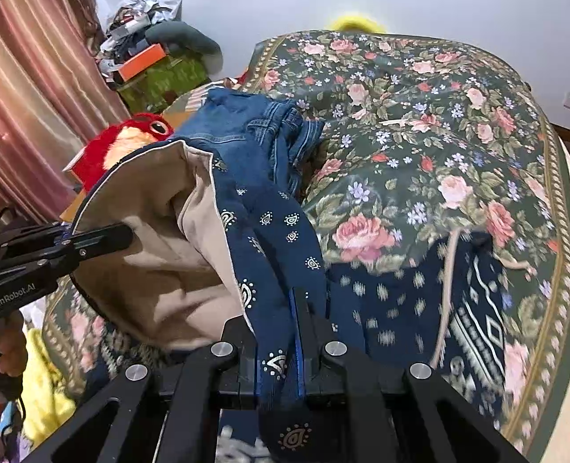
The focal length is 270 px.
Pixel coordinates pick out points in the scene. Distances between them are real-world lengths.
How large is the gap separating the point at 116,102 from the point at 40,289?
6.066ft

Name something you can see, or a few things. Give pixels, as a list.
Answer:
- floral bedspread [435,122]

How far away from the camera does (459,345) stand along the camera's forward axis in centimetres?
17.7

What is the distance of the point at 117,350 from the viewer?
0.942 ft

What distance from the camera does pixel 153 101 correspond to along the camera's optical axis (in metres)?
1.363

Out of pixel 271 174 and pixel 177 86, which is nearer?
pixel 271 174

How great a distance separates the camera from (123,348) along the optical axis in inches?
11.37

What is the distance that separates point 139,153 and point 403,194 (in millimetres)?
269

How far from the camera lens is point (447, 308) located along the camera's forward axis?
16.8 centimetres

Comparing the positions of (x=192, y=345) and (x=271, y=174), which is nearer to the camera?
(x=192, y=345)

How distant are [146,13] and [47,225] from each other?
168.9cm

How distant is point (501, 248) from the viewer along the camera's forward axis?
9.07 inches

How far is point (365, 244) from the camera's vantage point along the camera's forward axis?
276 mm

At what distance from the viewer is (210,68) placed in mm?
1564

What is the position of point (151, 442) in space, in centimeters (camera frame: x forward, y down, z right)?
(4.9, 5.5, -3.4)

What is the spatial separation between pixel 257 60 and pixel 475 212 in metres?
0.588

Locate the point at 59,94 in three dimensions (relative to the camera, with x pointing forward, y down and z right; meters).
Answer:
(1.121, -0.872, -1.414)

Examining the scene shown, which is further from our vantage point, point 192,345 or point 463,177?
point 463,177
